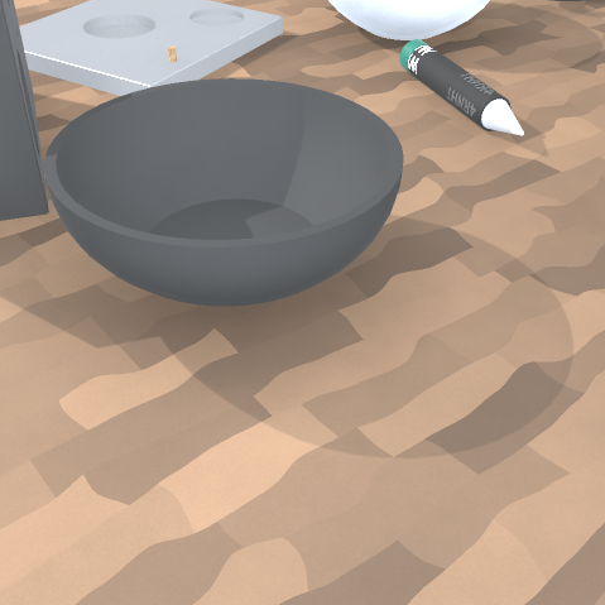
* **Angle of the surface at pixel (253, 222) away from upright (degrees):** 90
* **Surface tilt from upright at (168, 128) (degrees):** 19
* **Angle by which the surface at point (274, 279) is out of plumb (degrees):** 21
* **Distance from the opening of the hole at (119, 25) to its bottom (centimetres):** 0.6
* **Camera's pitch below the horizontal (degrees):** 38
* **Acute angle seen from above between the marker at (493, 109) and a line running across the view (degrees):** 67
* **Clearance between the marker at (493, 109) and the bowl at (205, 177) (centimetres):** 10.0
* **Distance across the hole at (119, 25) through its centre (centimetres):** 4.1
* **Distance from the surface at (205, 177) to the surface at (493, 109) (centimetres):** 14.6
